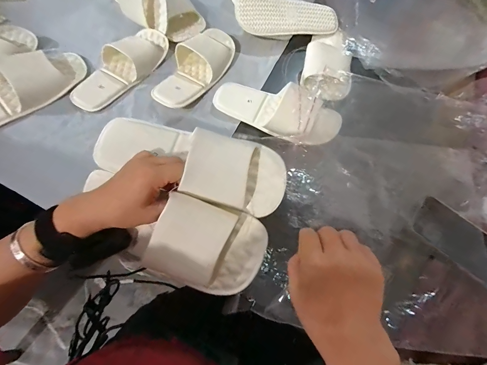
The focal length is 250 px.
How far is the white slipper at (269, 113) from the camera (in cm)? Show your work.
Edges: (223, 83), (336, 135)
Physical span parallel to the image plane ≈ 23.3 cm
Apparent span = √((336 - 223)² + (135 - 83)²) = 124 px
Depth = focal length × physical span / apparent span = 250 × 23.3 / 124 = 47.0 cm
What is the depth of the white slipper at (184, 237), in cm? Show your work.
Edges: (137, 228), (259, 268)
Physical span parallel to the image plane ≈ 16.2 cm
Apparent span = √((259 - 137)² + (268 - 228)²) = 128 px
Depth = focal length × physical span / apparent span = 250 × 16.2 / 128 = 31.6 cm
